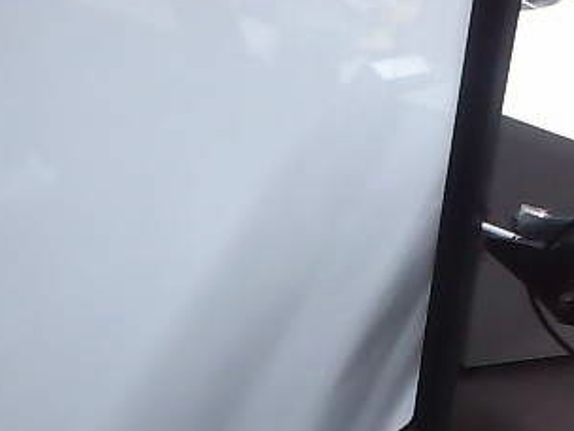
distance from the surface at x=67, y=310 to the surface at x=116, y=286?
0.030 meters or so.
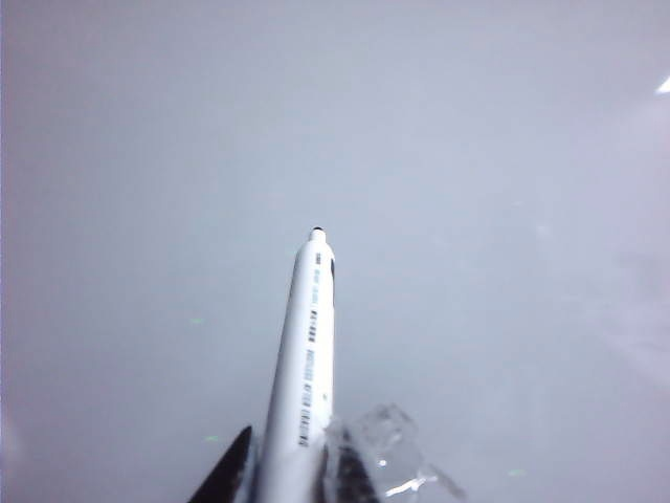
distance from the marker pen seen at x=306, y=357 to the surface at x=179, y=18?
0.429 meters or so.
